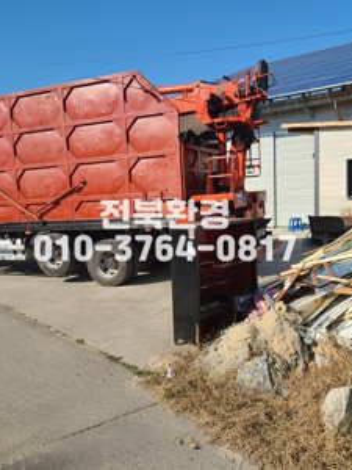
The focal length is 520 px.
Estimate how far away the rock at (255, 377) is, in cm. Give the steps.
Opposite edges: (235, 375), (275, 375)
Physical size: about 27.5 cm
Size in pixels = 275 - 235 = 40 px
Depth = focal length * physical size / size in pixels = 520 * 27.5 / 40 = 357.5 cm
